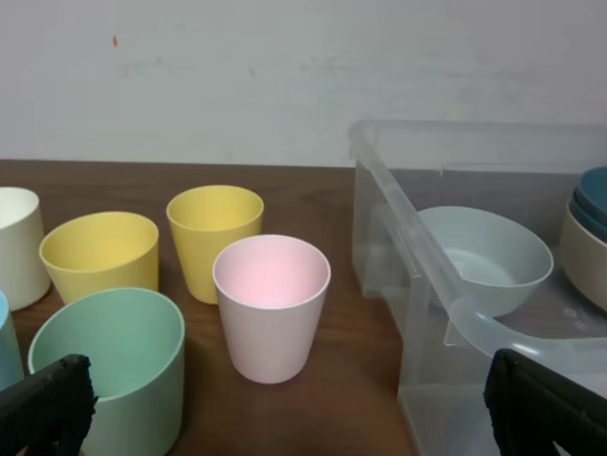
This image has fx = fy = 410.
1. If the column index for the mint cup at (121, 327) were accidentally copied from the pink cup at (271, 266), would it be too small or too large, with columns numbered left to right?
Too large.
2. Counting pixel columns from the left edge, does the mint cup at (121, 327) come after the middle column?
No.
